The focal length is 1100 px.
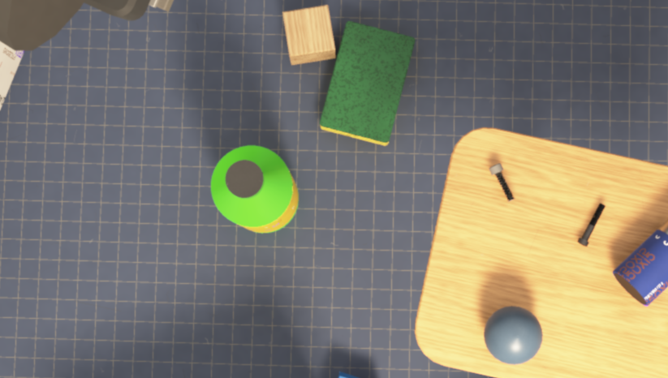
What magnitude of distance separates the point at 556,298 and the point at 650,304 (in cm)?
6.6

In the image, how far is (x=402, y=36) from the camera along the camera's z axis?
41.77 inches

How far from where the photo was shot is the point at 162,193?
3.536 ft

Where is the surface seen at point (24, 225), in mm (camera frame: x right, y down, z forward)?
(-302, 35, 1076)

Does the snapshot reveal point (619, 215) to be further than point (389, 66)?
No

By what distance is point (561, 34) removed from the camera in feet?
3.566

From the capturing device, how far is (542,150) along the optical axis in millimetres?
781

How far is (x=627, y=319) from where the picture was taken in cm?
77.1

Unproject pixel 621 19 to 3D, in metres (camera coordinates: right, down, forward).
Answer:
(0.284, -0.168, 1.088)

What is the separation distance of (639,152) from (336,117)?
0.985ft

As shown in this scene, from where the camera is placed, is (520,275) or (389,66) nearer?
(520,275)

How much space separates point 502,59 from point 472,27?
0.142ft

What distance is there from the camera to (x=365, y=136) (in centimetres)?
105.4

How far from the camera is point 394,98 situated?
3.465 ft

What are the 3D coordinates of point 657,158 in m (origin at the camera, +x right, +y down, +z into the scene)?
(0.316, -0.030, 1.077)

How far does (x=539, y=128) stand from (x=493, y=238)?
1.084 feet

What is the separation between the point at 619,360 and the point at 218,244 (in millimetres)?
441

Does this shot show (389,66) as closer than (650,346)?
No

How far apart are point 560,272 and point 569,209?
0.146 ft

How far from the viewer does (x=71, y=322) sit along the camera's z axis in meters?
1.069

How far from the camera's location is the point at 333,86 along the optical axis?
1058 millimetres
